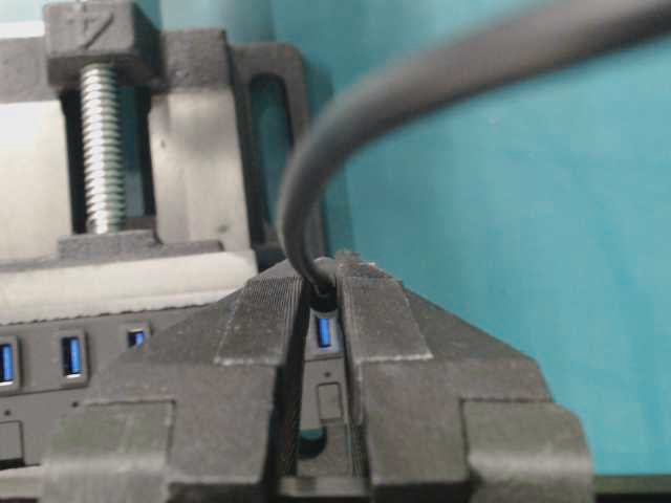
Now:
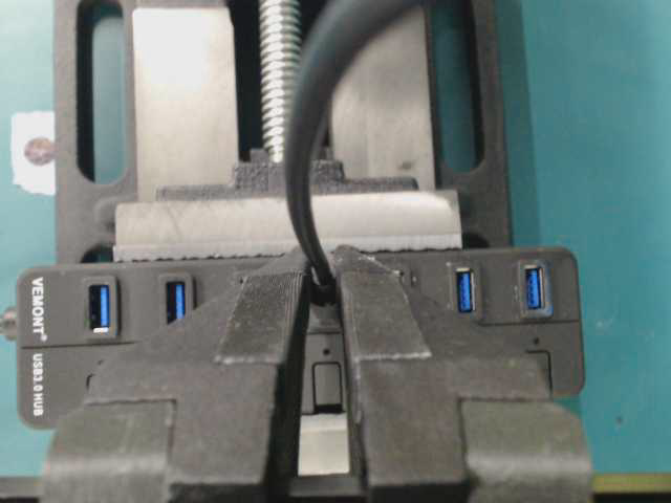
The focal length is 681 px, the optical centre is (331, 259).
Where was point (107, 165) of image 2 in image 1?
out of view
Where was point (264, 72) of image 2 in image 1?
[87, 156]
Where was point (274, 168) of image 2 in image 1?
[96, 238]
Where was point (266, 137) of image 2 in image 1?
[90, 212]
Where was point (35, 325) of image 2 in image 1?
out of view
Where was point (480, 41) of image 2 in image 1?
[294, 116]
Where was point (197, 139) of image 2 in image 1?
[32, 216]
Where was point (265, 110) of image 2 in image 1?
[88, 189]
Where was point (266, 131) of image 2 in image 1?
[90, 207]
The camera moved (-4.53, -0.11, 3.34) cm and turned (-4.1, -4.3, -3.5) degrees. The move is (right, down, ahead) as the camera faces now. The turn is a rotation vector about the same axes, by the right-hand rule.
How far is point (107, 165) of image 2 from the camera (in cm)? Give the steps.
Same point in image 1: out of view, so can't triangulate
Estimated depth ≈ 25.0 cm
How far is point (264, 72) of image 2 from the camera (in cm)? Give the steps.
Same point in image 1: (87, 156)
Lens distortion: small
With the camera's turn undone = (87, 156) rotated by (4.1, 4.3, 3.5) degrees = (148, 95)
Shift in x = 148 − 264 = -116 px
Pixels from centre = 148 − 331 = -183 px
Depth = (focal length × move right − pixels from centre × move ahead) / shift = (681 × (-4.53) − (-183) × 3.34) / (-116) = (-3084.93 − (-611.22)) / (-116) = -2473.71 / (-116) = 21.3 cm
